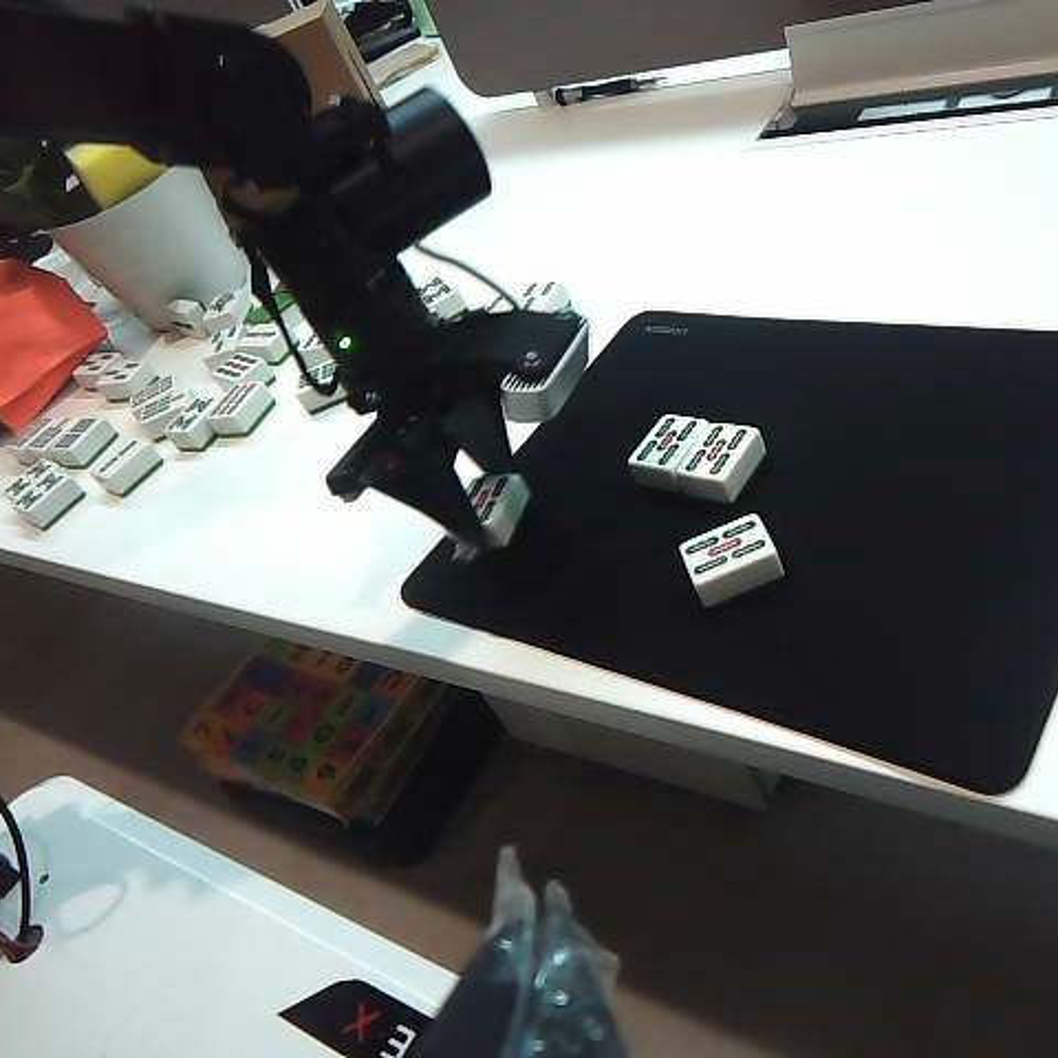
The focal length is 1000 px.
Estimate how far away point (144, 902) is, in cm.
50.8
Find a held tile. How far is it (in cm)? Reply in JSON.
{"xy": [494, 505], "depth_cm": 57.3}
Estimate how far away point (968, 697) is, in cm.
41.8
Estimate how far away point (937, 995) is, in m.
1.039
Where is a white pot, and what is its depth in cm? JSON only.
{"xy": [155, 239], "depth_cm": 98.1}
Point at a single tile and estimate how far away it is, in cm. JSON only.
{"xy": [730, 558], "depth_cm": 49.4}
